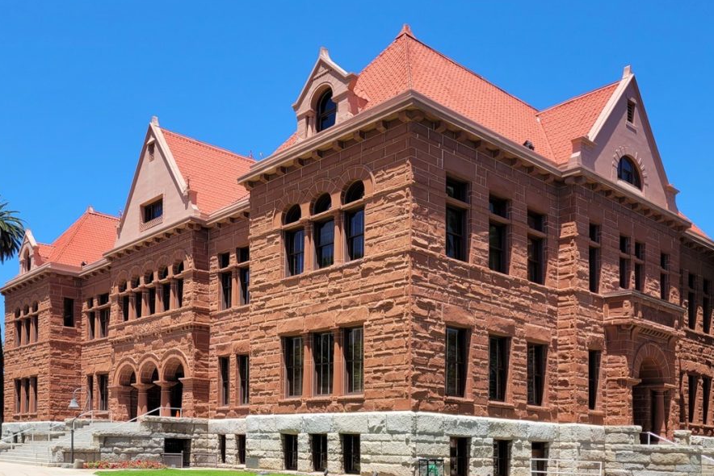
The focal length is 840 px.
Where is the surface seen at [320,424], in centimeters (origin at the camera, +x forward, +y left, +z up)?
(2632, 116, -588)

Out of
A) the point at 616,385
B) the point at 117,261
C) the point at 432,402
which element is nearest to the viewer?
the point at 432,402

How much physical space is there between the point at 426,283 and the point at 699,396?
19.2 meters

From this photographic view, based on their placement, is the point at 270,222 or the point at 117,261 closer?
the point at 270,222

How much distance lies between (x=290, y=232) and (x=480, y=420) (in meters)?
9.34

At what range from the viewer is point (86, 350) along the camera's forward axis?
45.4 metres

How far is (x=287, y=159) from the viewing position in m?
28.6

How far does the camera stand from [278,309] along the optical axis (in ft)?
95.0

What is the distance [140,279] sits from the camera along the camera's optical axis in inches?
1550

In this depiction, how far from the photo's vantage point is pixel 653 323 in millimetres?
29991

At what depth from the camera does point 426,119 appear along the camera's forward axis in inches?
978

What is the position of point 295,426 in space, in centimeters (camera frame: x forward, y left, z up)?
(2740, 203, -618)

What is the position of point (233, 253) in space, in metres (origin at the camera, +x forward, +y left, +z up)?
(34.63, 5.12, -0.65)

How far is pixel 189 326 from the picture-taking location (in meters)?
35.4

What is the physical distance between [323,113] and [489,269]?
7.74 m

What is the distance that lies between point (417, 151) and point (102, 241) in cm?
3148

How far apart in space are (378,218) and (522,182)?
5952 millimetres

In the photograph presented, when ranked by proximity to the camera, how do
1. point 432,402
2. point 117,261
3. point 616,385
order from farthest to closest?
point 117,261, point 616,385, point 432,402

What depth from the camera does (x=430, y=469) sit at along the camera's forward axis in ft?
75.8

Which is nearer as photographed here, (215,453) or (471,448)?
(471,448)

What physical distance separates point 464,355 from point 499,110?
10.2m

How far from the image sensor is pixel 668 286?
34.3 metres

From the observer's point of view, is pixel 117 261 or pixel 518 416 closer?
pixel 518 416
